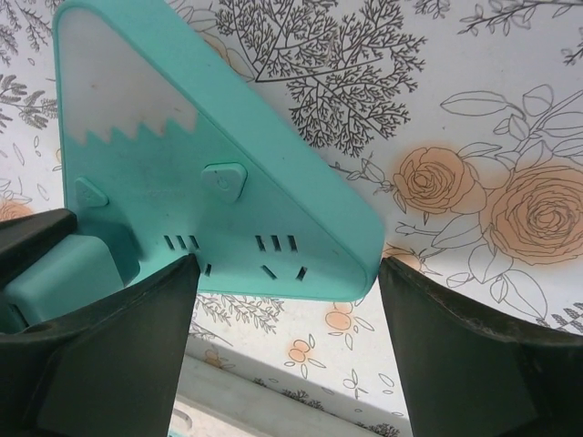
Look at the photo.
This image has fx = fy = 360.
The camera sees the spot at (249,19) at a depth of 0.14m.
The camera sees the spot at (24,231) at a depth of 0.12m.
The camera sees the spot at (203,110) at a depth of 0.11m.
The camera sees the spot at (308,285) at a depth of 0.13m.
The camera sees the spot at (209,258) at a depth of 0.14m.
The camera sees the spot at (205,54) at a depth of 0.12m.
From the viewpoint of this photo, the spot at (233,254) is 0.14m away.
